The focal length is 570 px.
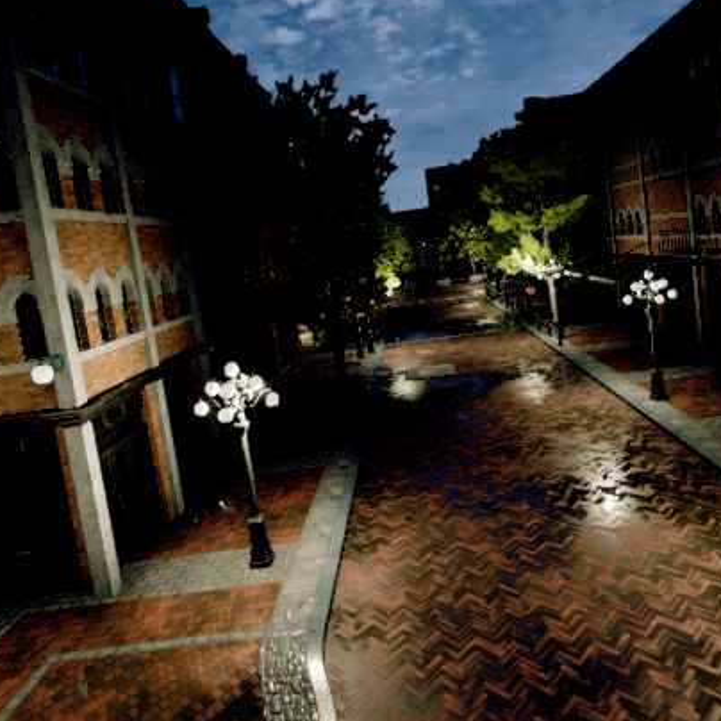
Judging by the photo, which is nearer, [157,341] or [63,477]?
[63,477]

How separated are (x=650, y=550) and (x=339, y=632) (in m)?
5.16

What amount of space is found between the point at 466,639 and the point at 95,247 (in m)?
9.41

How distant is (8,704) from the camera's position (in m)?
8.61

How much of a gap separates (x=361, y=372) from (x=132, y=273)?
1380 centimetres

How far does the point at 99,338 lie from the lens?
36.6ft

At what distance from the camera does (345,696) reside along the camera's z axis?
7.77 m

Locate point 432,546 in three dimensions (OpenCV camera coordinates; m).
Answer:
(1.37, 3.33, 10.79)

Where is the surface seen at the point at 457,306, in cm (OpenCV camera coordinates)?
(770, -438, 4381)

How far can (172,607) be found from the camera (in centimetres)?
1018

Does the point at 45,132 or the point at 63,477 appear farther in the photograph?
the point at 63,477

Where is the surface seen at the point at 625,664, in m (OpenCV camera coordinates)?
(3.33, 3.74, 7.37)

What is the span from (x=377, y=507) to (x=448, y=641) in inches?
176

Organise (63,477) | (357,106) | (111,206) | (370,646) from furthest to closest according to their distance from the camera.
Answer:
(357,106) → (111,206) → (63,477) → (370,646)

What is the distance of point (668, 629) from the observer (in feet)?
25.6

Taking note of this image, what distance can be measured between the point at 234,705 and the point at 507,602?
157 inches

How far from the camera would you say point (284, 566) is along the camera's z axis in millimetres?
10754

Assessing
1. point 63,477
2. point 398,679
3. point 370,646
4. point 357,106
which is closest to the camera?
point 398,679

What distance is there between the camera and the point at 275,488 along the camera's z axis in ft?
47.0

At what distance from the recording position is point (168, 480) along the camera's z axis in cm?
1354

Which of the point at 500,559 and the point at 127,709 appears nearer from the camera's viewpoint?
the point at 127,709

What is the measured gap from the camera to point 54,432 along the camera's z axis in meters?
10.5

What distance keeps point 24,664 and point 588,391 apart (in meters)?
15.4
